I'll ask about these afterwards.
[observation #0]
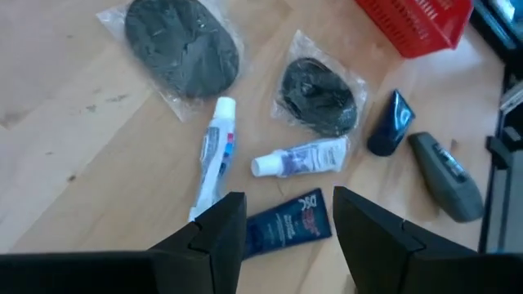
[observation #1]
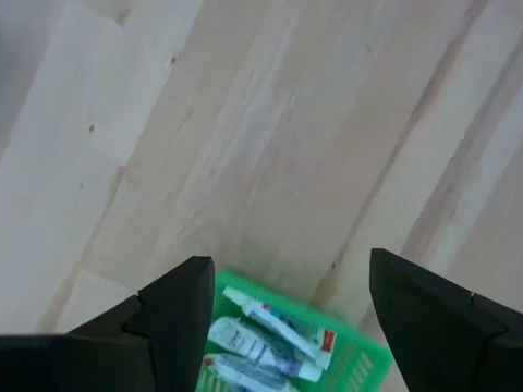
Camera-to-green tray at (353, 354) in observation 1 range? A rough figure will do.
11 in
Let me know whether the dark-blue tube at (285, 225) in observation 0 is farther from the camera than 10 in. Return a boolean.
false
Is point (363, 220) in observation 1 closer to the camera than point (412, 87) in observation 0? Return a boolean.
true
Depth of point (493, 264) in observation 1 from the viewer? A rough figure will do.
12 in
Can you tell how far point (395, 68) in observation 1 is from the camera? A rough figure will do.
11 in
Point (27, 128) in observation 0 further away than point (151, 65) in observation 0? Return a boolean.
false
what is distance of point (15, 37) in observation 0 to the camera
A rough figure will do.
7 in
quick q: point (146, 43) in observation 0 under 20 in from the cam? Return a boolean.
true
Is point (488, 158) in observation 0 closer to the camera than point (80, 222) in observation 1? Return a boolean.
false
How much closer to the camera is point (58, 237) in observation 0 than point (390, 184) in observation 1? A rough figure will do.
5 in
